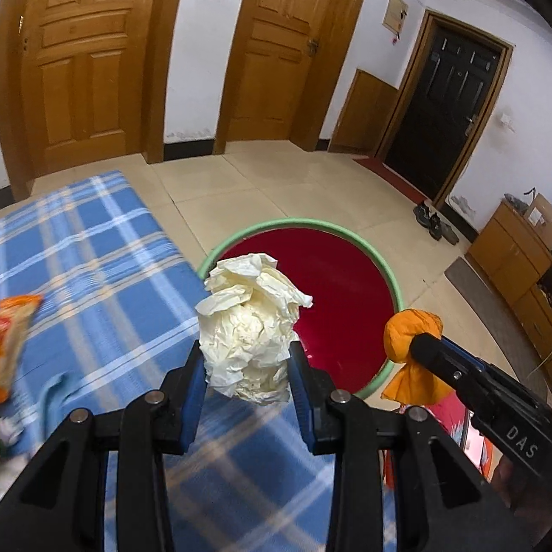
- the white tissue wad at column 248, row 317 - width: 4.8 cm
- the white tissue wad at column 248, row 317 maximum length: 6.8 cm
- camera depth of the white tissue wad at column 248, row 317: 11.2 cm
